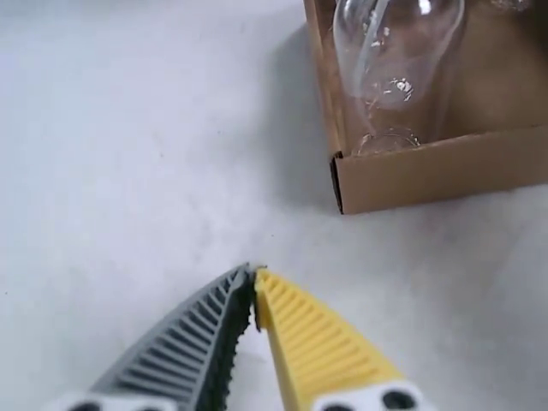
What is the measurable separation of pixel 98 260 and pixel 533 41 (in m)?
0.267

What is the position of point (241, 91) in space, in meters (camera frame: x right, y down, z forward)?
(-0.021, -0.074, 0.244)

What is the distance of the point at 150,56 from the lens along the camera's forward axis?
0.282 metres

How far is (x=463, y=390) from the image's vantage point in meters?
0.146

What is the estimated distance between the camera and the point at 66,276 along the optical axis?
0.703 feet

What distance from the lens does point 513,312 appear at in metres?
0.153

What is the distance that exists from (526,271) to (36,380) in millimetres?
232

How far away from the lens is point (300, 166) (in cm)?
20.8

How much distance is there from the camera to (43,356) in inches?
7.74

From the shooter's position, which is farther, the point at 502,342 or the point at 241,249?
the point at 241,249

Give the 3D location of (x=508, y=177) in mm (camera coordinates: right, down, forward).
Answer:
(99, -13, 165)

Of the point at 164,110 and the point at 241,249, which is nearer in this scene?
the point at 241,249

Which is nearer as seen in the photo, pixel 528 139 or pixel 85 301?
pixel 528 139

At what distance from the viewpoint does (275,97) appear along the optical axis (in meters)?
0.235

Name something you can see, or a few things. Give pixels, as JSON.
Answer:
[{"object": "standing bottle", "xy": [394, 59]}]

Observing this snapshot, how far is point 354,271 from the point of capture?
175 mm

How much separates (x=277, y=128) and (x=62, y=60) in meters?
0.202

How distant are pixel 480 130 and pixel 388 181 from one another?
0.071 meters
